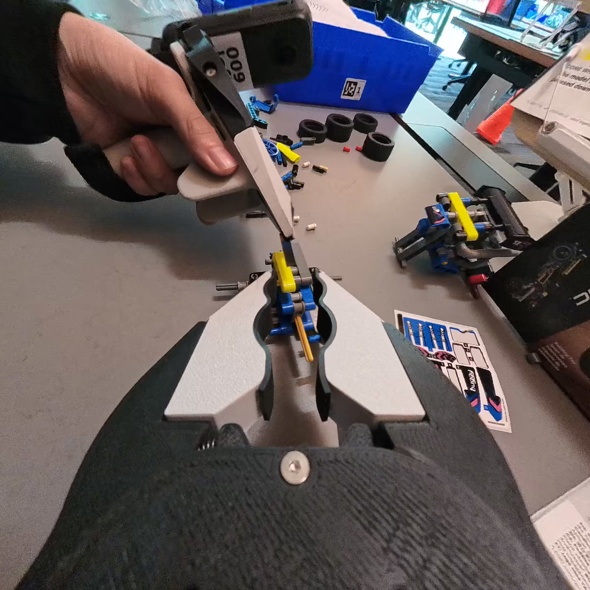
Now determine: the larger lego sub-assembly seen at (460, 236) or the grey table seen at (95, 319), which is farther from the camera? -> The larger lego sub-assembly.
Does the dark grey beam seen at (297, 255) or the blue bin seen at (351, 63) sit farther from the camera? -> The blue bin.
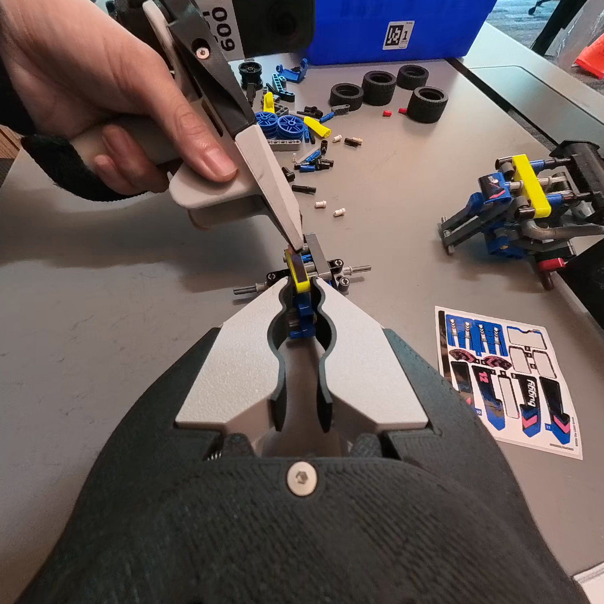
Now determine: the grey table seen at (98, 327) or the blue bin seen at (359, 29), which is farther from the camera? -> The blue bin.
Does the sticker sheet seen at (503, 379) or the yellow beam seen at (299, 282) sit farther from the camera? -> The sticker sheet.
